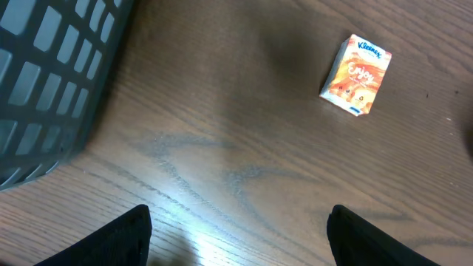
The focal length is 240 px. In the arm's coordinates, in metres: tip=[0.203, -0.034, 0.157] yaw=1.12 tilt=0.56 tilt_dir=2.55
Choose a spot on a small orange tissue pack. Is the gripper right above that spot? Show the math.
Small orange tissue pack: at (352, 85)
Going straight down, the gripper lands at: (224, 179)
Error right in the picture ≈ 0.131 m
Error up in the picture ≈ 0.099 m
Picture right, in the arm's axes = (cos(yaw), sin(yaw)) = (cos(1.12), sin(1.12)) = (0.436, 0.900)
Picture up, in the arm's axes = (-sin(yaw), cos(yaw)) = (-0.900, 0.436)
Move = error right × picture right + error up × picture up = 0.131 × (0.436, 0.900) + 0.099 × (-0.900, 0.436) = (-0.032, 0.161) m
New position = tip + move = (0.203, -0.034) + (-0.032, 0.161) = (0.171, 0.127) m
Distance to move = √((-0.032)² + 0.161²) = 0.164 m
Lined up (within 0.02 m)? 0.164 ≥ 0.02, so no
